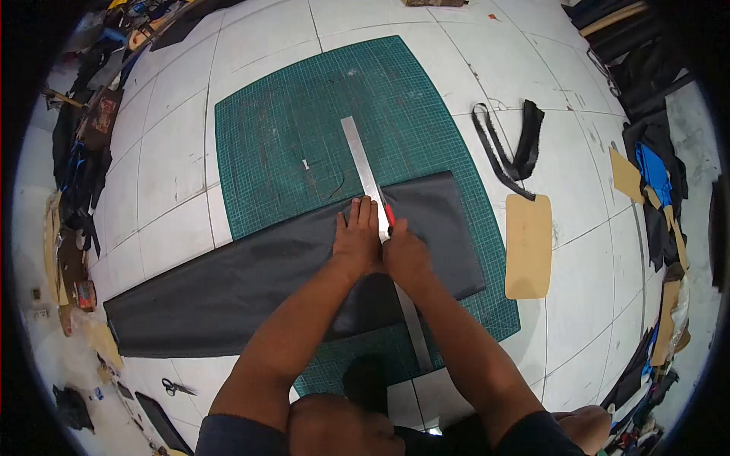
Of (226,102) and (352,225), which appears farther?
(226,102)

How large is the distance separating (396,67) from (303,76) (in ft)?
0.828

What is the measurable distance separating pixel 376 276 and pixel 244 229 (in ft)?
1.074

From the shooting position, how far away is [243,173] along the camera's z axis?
0.503m

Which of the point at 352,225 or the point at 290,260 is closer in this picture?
the point at 352,225

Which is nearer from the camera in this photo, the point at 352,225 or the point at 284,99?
the point at 352,225

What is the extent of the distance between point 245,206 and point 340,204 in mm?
235

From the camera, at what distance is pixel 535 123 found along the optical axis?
46.8cm

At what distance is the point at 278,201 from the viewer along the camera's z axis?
0.497 metres

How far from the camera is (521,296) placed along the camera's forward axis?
47.2 cm

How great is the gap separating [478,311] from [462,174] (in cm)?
31.4

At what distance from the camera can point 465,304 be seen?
1.568 ft

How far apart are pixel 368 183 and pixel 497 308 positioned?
0.413m

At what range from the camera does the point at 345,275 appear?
0.332 m

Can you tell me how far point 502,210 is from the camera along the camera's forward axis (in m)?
0.486

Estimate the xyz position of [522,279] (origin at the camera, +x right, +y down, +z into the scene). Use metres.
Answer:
(0.370, 0.112, 0.475)

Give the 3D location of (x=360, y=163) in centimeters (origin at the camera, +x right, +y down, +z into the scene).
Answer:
(-2.2, -15.3, 49.1)

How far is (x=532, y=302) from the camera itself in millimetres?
473

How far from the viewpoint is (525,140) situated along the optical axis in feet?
1.559

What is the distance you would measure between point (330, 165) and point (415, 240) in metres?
0.252

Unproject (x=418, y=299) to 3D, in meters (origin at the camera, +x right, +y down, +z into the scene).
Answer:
(0.073, 0.098, 0.339)
